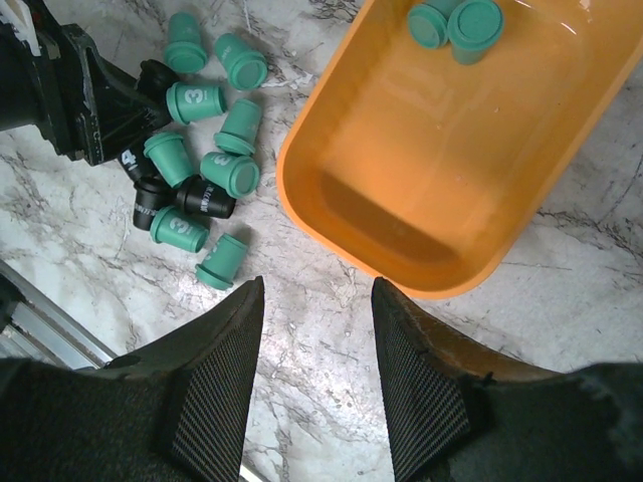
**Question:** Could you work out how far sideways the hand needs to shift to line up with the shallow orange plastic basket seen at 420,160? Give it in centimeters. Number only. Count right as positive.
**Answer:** 8.3

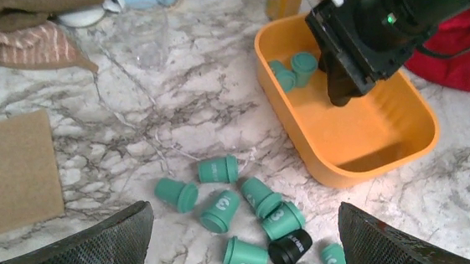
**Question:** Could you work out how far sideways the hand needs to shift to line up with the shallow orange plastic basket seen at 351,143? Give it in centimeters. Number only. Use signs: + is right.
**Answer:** 14.4

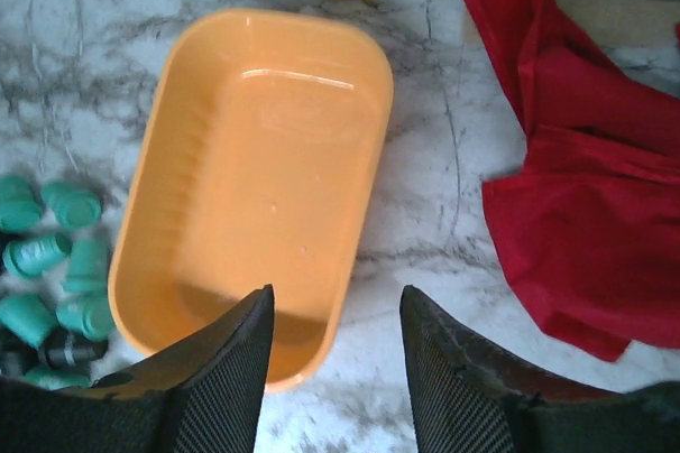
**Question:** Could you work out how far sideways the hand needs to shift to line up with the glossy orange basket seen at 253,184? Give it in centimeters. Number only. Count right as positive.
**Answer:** -6.7

